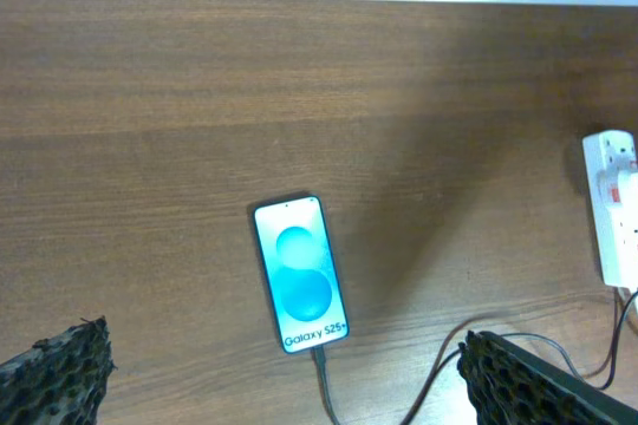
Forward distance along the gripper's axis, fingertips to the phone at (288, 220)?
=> around 11.7in
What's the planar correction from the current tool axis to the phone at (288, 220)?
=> left by 0.2in, down by 4.5in
